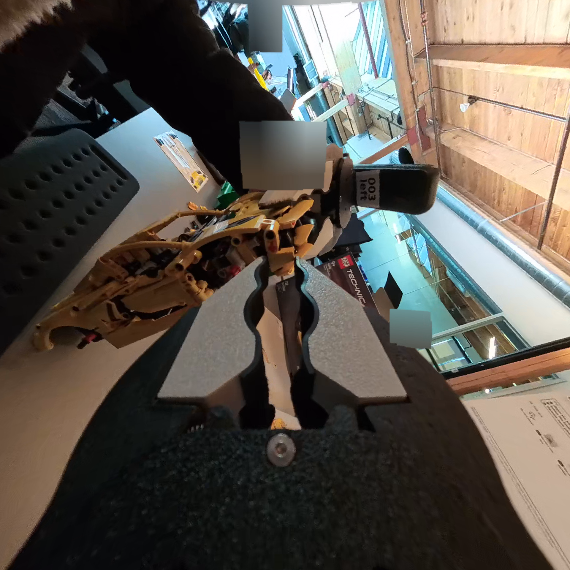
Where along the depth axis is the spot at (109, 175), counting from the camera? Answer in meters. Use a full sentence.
Seen from the camera, the spot at (109, 175) lies at a depth of 0.334 m.
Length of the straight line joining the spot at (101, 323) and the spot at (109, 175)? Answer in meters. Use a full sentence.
The 3D distance between the spot at (101, 323) and the spot at (109, 175) comes to 0.255 m.
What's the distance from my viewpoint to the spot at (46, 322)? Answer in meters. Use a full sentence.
The spot at (46, 322) appears at a camera distance of 0.199 m.
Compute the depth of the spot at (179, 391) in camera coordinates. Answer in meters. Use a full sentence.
The spot at (179, 391) appears at a camera distance of 0.065 m.
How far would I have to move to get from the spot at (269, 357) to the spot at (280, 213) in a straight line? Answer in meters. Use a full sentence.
As the crow flies, the spot at (269, 357) to the spot at (280, 213) is 0.439 m.
